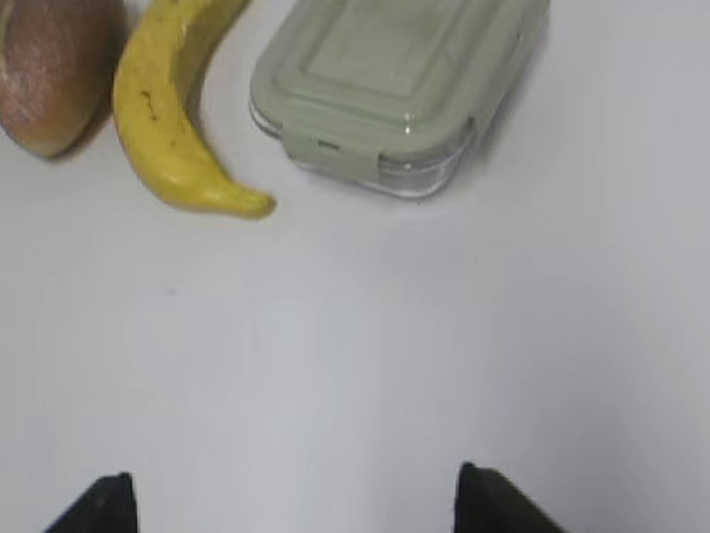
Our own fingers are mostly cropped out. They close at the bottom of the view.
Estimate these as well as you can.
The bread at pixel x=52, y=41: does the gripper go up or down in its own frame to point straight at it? Up
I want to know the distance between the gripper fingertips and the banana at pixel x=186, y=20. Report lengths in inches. About 14.6 inches
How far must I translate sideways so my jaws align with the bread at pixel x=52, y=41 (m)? Left by 0.111 meters
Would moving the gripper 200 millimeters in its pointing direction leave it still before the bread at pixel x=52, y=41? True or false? True
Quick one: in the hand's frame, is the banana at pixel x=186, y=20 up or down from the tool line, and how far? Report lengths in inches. Up by 2.2 inches
